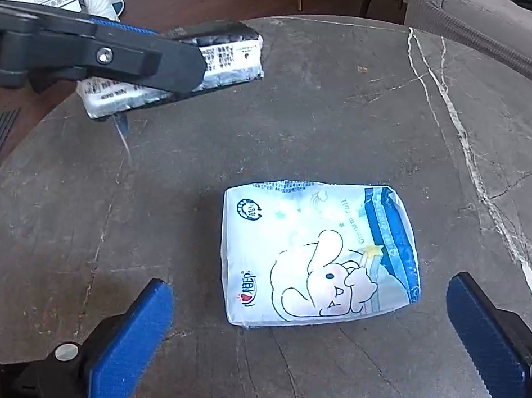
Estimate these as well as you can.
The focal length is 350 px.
The range from the camera to the cartoon rabbit at (x=310, y=285) is 4.8 inches.
The real-world width of the blue-and-white tissue pack at (x=307, y=252) is close to 3.0 inches.
The blue-and-white tissue pack at (x=307, y=252) lies at roughly 5.1 inches from the camera.
